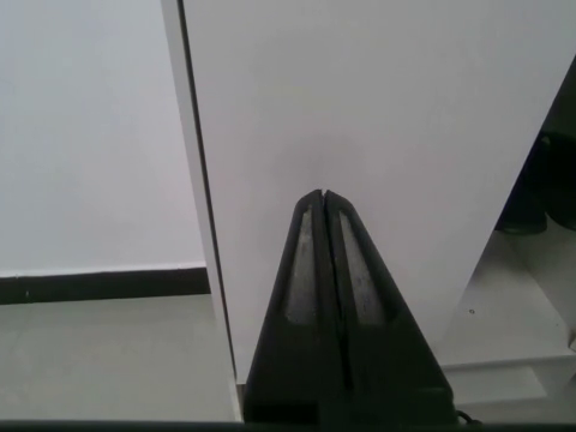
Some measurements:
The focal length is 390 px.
Which of these is closer to the viewer: the black slippers at pixel (558, 197) or the surface at (112, 396)? Reply in plain English. It's the black slippers at pixel (558, 197).
Looking at this photo, what's the depth of the surface at (263, 108) (cm)? Reply in plain English. Its depth is about 24.5cm.
how far away is the surface at (76, 304) from the camera in this shot
(in cm) Reply in plain English. Estimated at 74.7cm.
How far into the scene is the surface at (131, 131), counting from the camera (cm)? Reply in plain English. 56.2cm or so.
